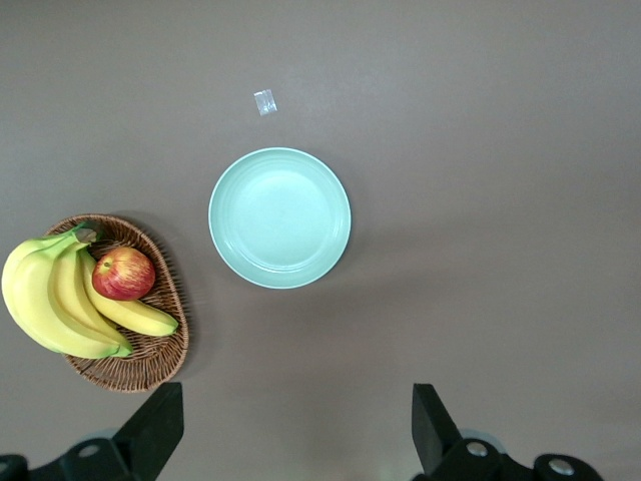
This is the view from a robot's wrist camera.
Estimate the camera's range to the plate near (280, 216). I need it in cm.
55.7 centimetres
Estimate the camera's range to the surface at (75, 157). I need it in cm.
55.3 centimetres
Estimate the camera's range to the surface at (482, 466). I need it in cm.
9.7 centimetres
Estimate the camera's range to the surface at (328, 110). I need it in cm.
52.8 centimetres
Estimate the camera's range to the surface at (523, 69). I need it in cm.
50.8 centimetres
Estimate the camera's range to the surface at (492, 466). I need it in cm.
9.7 centimetres
